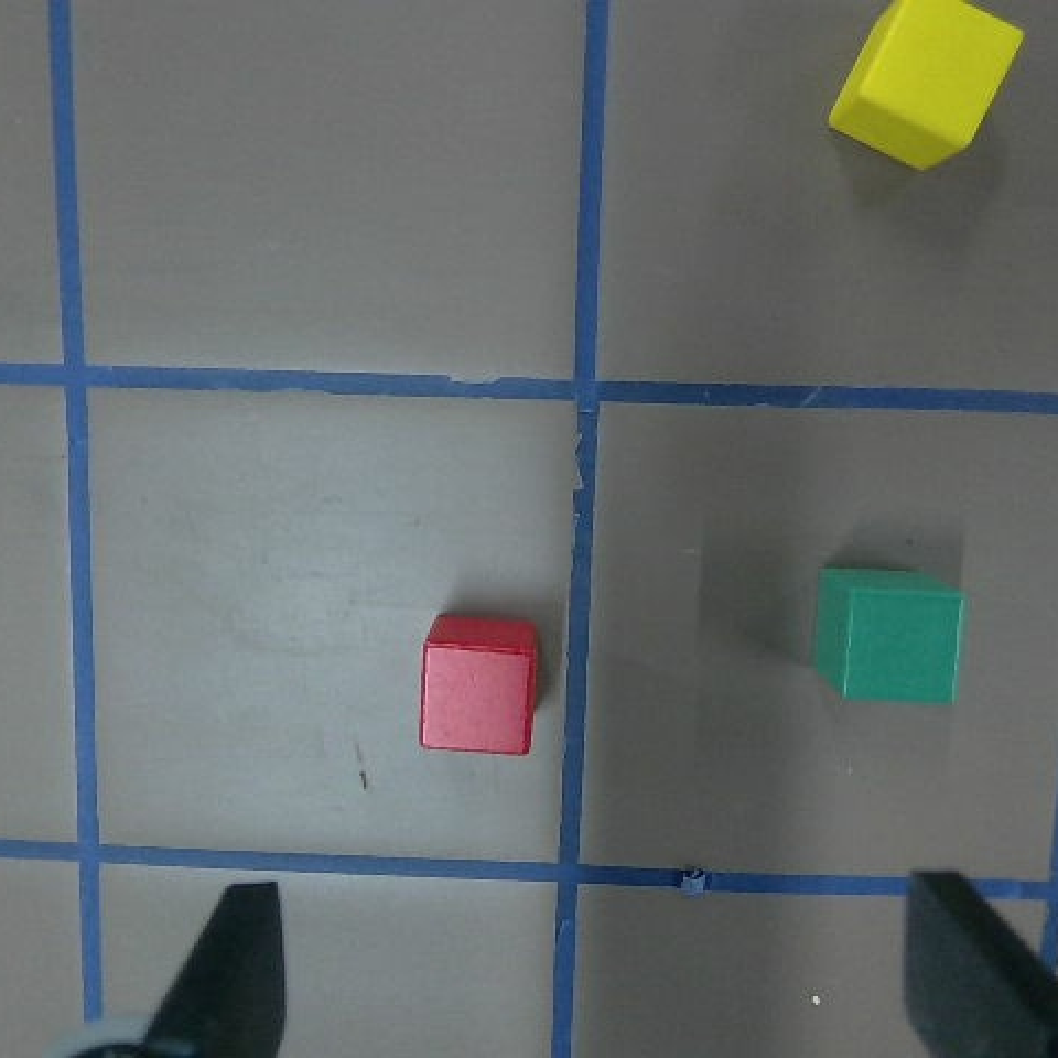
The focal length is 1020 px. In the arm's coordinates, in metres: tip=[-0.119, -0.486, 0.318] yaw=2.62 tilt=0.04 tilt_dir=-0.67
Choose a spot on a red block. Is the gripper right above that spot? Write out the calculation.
Red block: at (479, 660)
Where the gripper would land: (566, 580)
Error right in the image: about -0.038 m
Error up in the image: about -0.028 m
Image right, in the arm's axes = (cos(yaw), sin(yaw)) = (cos(2.62), sin(2.62)) = (-0.867, 0.498)
Image up, in the arm's axes = (-sin(yaw), cos(yaw)) = (-0.498, -0.867)
Move = error right * image right + error up * image up = -0.038 * (-0.867, 0.498) + (-0.028) * (-0.498, -0.867) = (0.047, 0.005) m
Target = tip + move = (-0.119, -0.486) + (0.047, 0.005) = (-0.072, -0.481) m
Length of the move = sqrt(0.047^2 + 0.005^2) = 0.047 m
Lined up (within 0.02 m)? 0.047 >= 0.02, so no
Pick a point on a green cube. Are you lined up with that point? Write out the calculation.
Green cube: at (889, 622)
Where the gripper would land: (566, 580)
Error right in the image: about 0.136 m
Error up in the image: about -0.013 m
Image right, in the arm's axes = (cos(yaw), sin(yaw)) = (cos(2.62), sin(2.62)) = (-0.867, 0.498)
Image up, in the arm's axes = (-sin(yaw), cos(yaw)) = (-0.498, -0.867)
Move = error right * image right + error up * image up = 0.136 * (-0.867, 0.498) + (-0.013) * (-0.498, -0.867) = (-0.111, 0.079) m
Target = tip + move = (-0.119, -0.486) + (-0.111, 0.079) = (-0.230, -0.407) m
Length of the move = sqrt((-0.111)^2 + 0.079^2) = 0.136 m
Lined up (within 0.02 m)? 0.136 >= 0.02, so no
